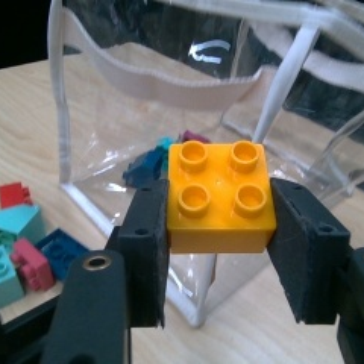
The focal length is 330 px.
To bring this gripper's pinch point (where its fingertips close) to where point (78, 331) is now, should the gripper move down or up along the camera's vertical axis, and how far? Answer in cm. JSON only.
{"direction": "down", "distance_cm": 1.7}

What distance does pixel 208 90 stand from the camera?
0.648 feet

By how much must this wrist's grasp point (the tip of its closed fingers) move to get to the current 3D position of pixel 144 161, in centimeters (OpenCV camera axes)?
(-5.0, -2.8, 23.1)

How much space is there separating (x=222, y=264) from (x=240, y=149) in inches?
7.42

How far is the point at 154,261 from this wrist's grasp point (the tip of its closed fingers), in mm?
45

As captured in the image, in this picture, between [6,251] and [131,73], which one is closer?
[131,73]

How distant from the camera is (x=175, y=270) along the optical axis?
275 mm

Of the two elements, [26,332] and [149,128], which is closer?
[26,332]

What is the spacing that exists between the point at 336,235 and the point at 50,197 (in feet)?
1.008

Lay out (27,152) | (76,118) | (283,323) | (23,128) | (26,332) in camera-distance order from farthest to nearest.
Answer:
(23,128) → (27,152) → (76,118) → (283,323) → (26,332)

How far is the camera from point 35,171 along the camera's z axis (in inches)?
14.11

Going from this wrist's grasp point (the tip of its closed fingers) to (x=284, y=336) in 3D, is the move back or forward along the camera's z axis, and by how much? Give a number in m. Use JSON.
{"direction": "forward", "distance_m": 0.129}

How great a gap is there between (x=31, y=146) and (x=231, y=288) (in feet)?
0.931

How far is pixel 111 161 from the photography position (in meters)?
0.381

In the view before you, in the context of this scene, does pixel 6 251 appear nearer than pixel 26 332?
No

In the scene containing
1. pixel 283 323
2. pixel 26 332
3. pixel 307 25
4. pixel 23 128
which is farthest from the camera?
pixel 23 128

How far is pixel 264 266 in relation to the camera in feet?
0.942

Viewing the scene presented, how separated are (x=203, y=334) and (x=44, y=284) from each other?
0.123 meters

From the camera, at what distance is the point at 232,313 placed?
0.252 meters

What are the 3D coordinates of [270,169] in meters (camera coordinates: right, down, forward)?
(0.108, -0.016, 0.397)

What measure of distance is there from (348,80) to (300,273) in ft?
0.945

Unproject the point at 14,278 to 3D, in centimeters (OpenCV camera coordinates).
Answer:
(-11.6, 6.7, 23.0)

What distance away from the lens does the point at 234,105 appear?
0.210 meters

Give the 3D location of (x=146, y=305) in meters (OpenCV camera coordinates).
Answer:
(-0.008, 0.028, 0.075)

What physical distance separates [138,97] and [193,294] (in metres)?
0.154

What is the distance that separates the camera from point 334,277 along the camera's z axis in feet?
0.238

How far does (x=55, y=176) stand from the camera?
0.355m
